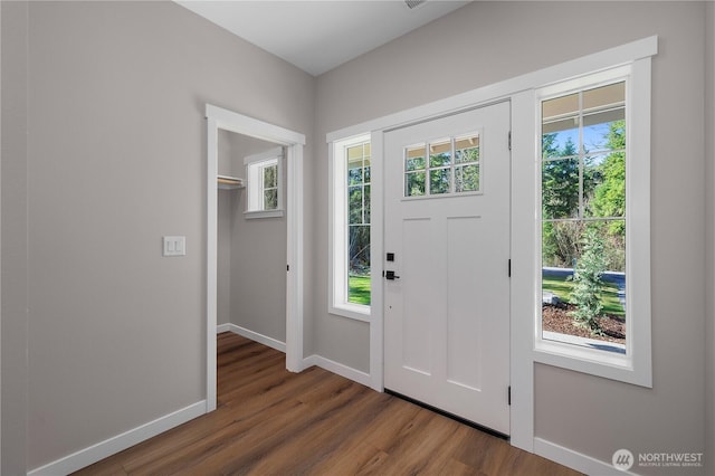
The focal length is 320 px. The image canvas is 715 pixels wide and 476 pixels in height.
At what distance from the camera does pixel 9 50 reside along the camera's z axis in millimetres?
675

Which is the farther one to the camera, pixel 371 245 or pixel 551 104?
pixel 371 245

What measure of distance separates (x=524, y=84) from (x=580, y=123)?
0.39 metres

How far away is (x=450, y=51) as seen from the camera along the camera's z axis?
86.5 inches

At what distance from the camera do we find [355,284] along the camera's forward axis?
9.73ft

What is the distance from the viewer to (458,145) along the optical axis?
7.18 ft

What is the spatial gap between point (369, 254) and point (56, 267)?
6.72 feet

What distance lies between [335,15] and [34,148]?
1954 mm

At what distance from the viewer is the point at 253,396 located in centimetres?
247

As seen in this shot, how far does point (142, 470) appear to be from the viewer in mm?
1688

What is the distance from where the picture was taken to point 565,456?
67.6 inches

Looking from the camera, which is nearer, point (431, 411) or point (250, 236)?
point (431, 411)

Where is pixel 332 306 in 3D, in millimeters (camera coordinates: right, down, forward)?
(-233, 636, 2918)

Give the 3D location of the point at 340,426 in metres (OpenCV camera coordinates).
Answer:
(-0.11, 1.24, 2.08)

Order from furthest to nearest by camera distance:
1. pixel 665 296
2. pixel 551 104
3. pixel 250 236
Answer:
pixel 250 236 → pixel 551 104 → pixel 665 296

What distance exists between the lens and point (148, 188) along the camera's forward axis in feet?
6.48

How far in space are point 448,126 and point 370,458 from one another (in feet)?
7.05

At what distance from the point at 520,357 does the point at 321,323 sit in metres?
1.75

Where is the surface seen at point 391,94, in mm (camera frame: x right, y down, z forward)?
(271, -1143, 2510)

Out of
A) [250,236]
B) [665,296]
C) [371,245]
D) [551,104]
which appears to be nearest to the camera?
[665,296]

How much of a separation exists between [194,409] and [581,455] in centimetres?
237

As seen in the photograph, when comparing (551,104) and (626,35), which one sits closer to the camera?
(626,35)

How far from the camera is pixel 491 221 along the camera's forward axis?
2.00m
